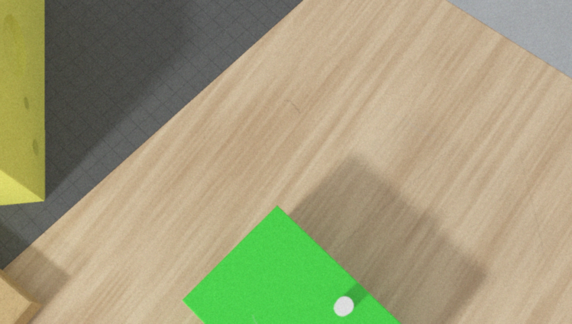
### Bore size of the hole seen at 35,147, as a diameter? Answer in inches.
0.3

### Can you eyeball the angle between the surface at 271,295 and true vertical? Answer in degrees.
90

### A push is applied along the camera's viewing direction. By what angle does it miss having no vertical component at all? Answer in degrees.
73

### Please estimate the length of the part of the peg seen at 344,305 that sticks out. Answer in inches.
0.4

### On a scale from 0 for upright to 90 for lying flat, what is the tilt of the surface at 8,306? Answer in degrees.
90

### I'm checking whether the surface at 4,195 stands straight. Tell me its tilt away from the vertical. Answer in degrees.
0

